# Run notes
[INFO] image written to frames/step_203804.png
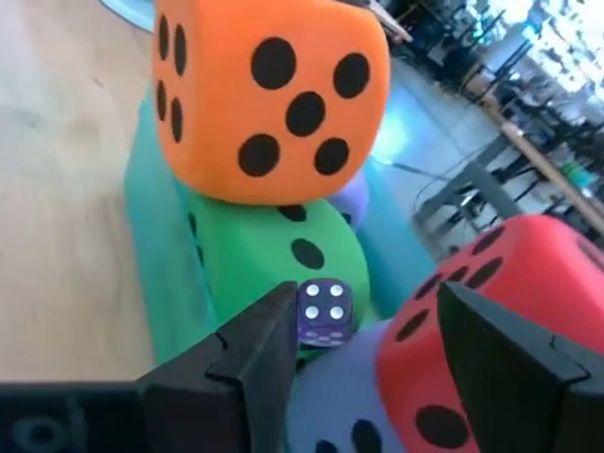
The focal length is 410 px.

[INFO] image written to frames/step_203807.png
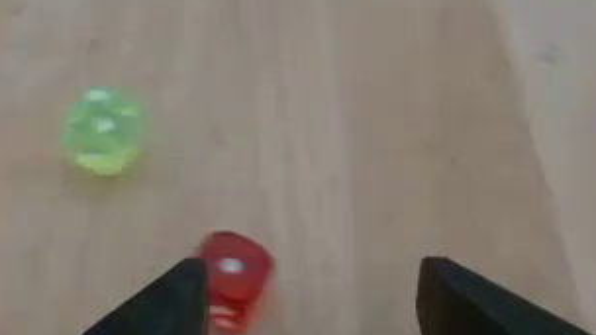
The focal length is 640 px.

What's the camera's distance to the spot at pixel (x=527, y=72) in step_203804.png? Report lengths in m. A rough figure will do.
Approx. 3.6 meters

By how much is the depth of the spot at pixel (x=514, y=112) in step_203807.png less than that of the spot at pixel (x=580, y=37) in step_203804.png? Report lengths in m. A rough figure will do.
3.1 meters

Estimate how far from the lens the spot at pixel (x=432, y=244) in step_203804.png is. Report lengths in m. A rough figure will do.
Approx. 2.4 meters

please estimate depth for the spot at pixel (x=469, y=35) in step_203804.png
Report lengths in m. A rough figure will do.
Approx. 3.9 meters

